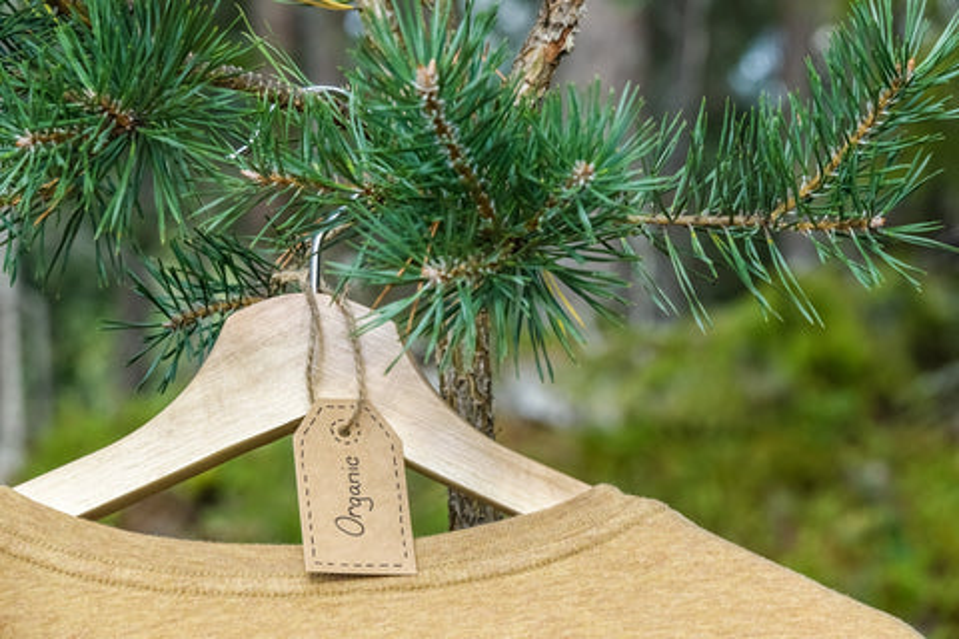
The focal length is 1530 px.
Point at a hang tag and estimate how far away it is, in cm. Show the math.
Location: (352, 492)
Edge pixels: (332, 400), (368, 574)
Span in pixels = sqrt((368 - 332)**2 + (574 - 400)**2) = 178 px
True span ~ 6.3 cm
Depth = focal length * true span / span in pixels = 1530 * 6.3 / 178 = 54.2 cm
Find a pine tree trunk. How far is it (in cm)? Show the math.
Location: (476, 412)
Edge pixels: (468, 526), (482, 314)
Span in pixels = sqrt((482 - 468)**2 + (526 - 314)**2) = 212 px
True span ~ 8.5 cm
Depth = focal length * true span / span in pixels = 1530 * 8.5 / 212 = 61.3 cm
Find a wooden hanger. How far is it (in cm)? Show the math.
Location: (274, 410)
Edge pixels: (18, 486), (586, 486)
Span in pixels = 586 - 18 = 568 px
True span ~ 20.5 cm
Depth = focal length * true span / span in pixels = 1530 * 20.5 / 568 = 55.2 cm
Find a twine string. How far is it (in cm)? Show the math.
Location: (320, 342)
Edge pixels: (304, 270), (350, 434)
Span in pixels = sqrt((350 - 304)**2 + (434 - 270)**2) = 170 px
True span ~ 6.3 cm
Depth = focal length * true span / span in pixels = 1530 * 6.3 / 170 = 56.7 cm
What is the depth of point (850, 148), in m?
0.52
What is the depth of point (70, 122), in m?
0.49
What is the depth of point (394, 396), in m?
0.56
